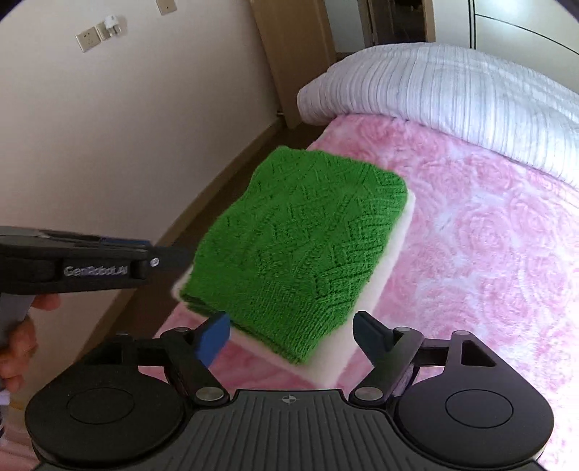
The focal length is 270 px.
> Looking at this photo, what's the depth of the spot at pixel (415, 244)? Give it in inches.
14.1
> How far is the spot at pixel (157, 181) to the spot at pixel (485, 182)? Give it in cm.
116.3
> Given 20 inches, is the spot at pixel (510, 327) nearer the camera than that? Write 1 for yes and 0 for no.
1
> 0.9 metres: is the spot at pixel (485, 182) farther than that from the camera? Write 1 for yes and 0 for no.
0
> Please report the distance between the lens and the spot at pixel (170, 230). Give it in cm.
121.6
